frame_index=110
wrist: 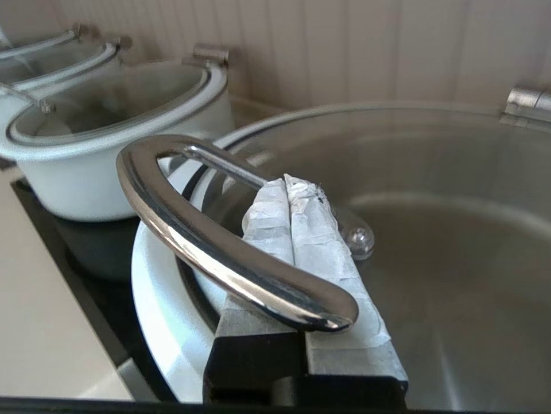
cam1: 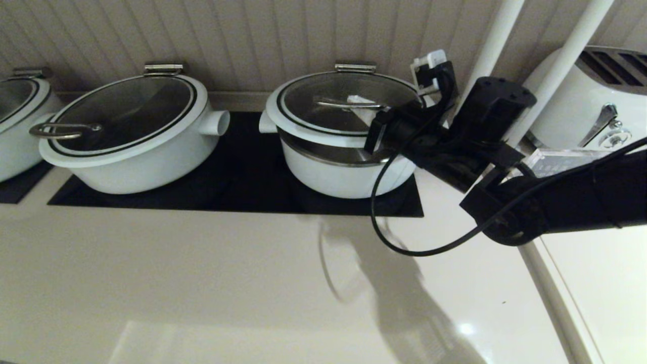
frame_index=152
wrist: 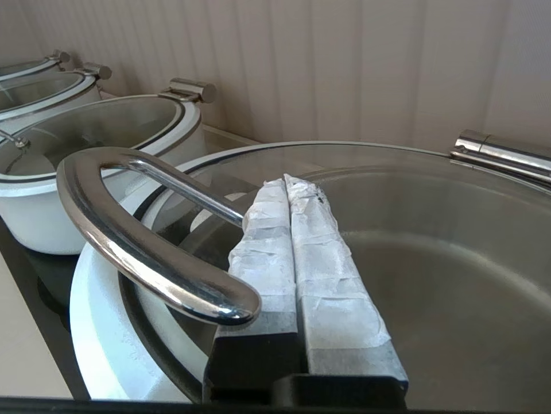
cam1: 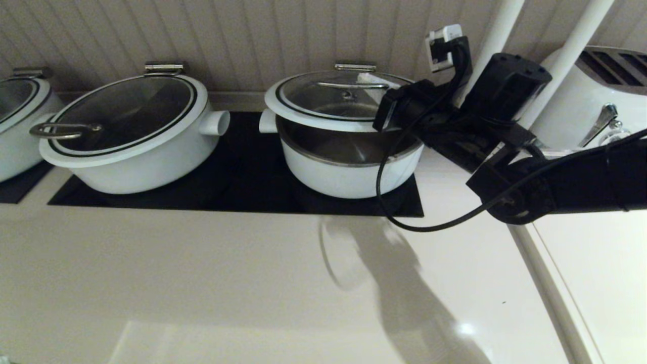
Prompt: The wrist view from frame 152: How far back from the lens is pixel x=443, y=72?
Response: 38.0cm.

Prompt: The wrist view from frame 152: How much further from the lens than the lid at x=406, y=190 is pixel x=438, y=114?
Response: 9.6cm.

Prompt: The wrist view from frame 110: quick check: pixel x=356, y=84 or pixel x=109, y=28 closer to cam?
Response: Pixel x=356, y=84.

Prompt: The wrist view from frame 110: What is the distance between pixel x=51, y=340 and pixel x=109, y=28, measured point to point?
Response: 93.5cm.

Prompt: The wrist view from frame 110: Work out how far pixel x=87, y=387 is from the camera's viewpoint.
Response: 29.3cm.

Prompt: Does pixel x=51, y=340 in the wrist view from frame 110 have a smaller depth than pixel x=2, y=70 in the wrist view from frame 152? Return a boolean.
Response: True

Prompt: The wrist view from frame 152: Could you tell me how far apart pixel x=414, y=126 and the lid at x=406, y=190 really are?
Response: 15.3cm.

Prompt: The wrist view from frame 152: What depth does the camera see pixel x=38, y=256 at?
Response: 49.4cm.

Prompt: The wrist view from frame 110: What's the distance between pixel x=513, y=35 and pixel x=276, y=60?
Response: 33.2cm.

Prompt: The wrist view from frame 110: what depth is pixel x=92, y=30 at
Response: 108.0cm.

